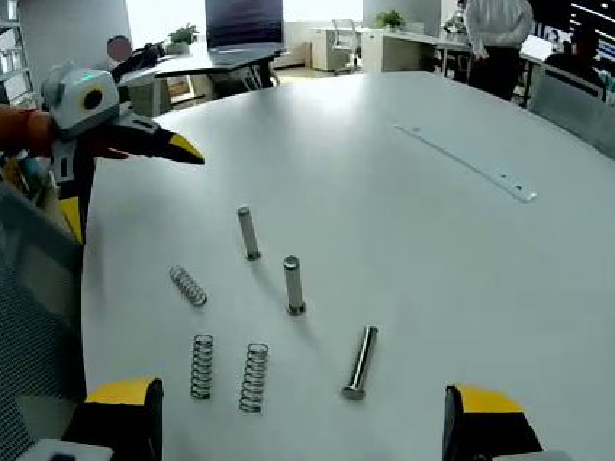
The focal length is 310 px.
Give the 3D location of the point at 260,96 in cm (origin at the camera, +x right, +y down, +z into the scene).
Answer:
(-12.2, -35.8, 75.8)

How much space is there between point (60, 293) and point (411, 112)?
72.4cm

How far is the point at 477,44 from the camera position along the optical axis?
4.703ft

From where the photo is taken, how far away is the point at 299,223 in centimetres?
34.2

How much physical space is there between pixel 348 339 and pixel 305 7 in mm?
4903

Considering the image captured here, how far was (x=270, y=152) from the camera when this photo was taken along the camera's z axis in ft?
1.588

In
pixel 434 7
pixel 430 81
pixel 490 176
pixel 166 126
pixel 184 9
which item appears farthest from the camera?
pixel 434 7

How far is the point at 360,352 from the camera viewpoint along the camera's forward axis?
0.698ft

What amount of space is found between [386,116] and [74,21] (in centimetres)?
420.3

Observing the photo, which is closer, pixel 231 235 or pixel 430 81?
pixel 231 235

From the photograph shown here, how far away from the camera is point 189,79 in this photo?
328.2 centimetres

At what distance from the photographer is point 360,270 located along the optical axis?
0.288 metres

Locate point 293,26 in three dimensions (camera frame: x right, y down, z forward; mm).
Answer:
(-173, -3043, 3864)

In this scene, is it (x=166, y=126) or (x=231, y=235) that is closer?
(x=231, y=235)

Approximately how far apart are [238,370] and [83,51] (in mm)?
4326

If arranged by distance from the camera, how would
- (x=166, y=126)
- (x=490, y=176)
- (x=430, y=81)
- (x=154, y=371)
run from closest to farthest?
(x=154, y=371) → (x=490, y=176) → (x=166, y=126) → (x=430, y=81)

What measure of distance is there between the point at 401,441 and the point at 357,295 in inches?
5.21

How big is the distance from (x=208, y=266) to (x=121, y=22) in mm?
4190

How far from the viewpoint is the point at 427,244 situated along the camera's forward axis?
0.312m

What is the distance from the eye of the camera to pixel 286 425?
0.179 m

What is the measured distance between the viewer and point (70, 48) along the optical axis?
2467 mm

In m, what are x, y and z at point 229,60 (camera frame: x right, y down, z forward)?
(-0.213, -0.483, 0.754)

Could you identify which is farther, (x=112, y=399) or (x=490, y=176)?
(x=490, y=176)
